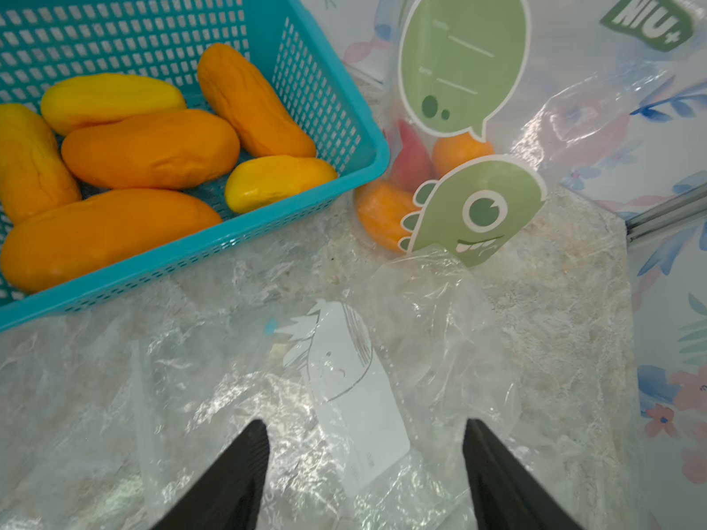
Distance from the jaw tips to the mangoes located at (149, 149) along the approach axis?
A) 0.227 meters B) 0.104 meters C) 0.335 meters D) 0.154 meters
A) 0.227 meters
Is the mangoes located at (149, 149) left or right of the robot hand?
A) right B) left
B) left
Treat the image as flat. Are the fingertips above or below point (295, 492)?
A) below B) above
B) above
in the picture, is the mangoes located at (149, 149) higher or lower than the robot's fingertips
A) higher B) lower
A) higher
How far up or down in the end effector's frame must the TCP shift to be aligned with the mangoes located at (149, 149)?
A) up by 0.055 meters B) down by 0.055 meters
A) up by 0.055 meters
